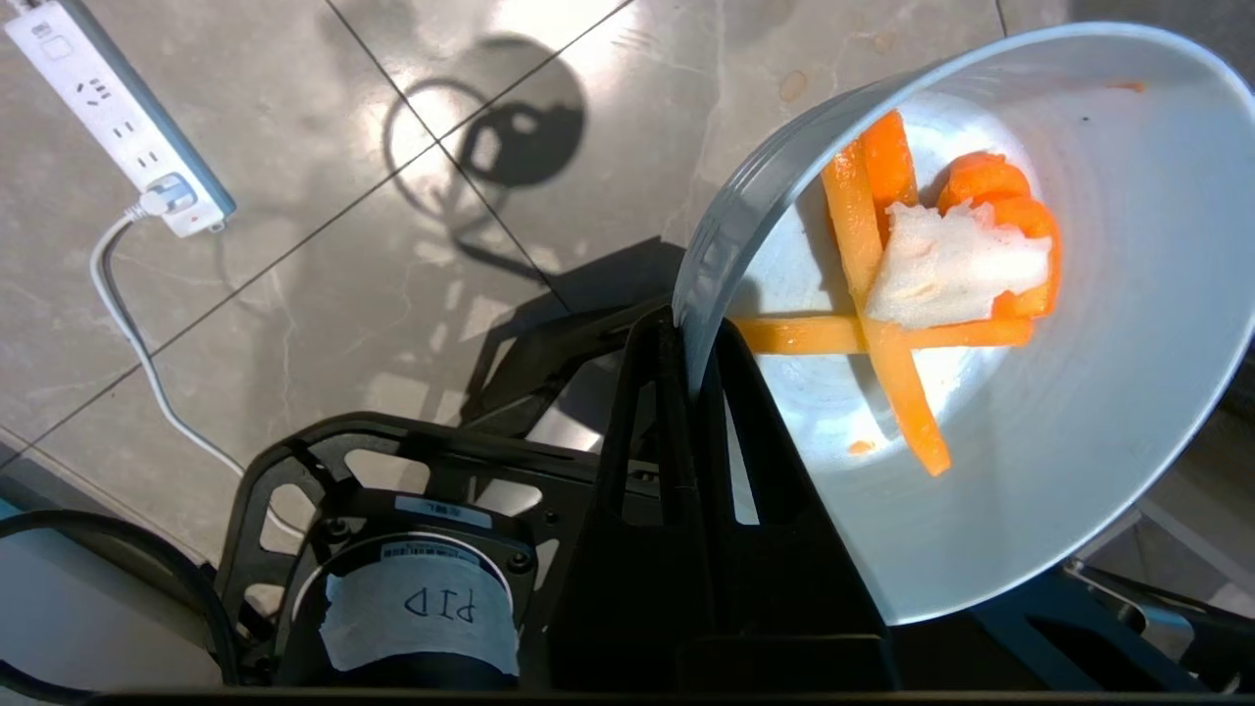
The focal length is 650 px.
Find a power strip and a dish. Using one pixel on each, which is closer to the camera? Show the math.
Power strip: at (117, 117), depth ≈ 58.7 cm
Dish: at (1079, 442), depth ≈ 13.8 cm
Compare the depths: 13.8 < 58.7
Answer: dish
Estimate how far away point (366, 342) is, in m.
0.76
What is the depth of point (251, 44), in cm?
60.4
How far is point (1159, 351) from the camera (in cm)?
12.7
